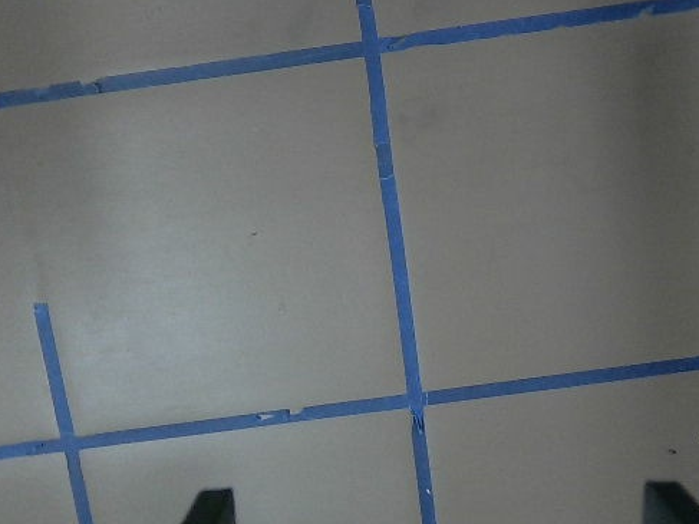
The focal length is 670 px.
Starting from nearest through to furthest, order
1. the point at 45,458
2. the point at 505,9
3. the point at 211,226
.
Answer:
the point at 505,9 → the point at 211,226 → the point at 45,458

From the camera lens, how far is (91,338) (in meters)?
0.471

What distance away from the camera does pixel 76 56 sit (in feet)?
1.450

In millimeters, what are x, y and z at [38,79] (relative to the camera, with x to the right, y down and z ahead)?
(-203, -119, 445)

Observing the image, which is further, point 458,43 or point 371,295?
point 371,295

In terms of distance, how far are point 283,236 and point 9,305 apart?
195 mm

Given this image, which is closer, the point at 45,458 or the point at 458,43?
the point at 458,43

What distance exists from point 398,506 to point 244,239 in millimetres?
220

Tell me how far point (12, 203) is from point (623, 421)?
17.53 inches

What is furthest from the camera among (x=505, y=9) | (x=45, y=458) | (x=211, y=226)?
(x=45, y=458)

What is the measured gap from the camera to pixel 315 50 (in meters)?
0.434

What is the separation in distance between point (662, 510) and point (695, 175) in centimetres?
36.2

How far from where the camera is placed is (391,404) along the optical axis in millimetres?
468

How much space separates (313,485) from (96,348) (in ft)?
0.590

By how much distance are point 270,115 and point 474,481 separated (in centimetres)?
29.2

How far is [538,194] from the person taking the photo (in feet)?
1.445

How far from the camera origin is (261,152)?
1.461 feet

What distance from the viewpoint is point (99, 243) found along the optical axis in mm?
460

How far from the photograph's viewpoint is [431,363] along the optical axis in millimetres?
462

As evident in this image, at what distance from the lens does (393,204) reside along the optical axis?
44.6 centimetres

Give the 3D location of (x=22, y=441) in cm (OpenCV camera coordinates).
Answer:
(-23.1, 12.7, 48.5)

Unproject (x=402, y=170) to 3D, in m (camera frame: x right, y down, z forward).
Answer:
(0.035, -0.061, 0.442)

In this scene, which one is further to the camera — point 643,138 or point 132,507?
point 132,507
